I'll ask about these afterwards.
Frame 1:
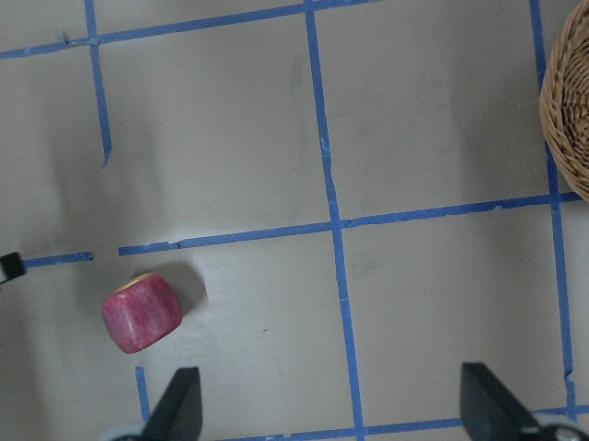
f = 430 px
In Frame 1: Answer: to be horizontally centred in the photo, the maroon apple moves right.
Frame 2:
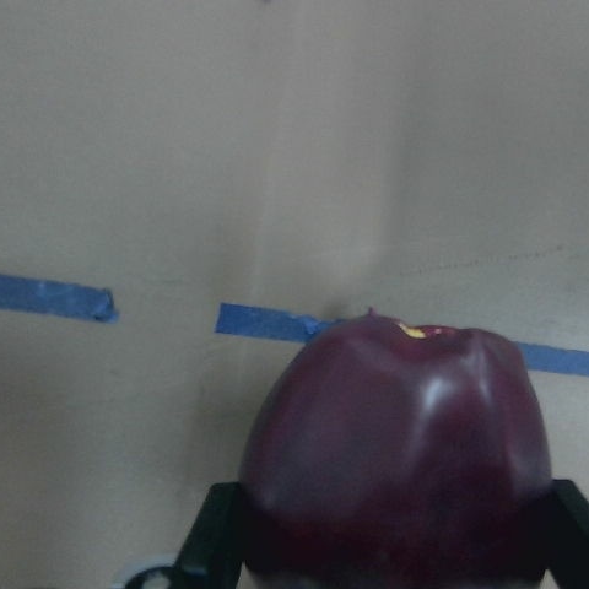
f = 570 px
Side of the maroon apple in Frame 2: right.
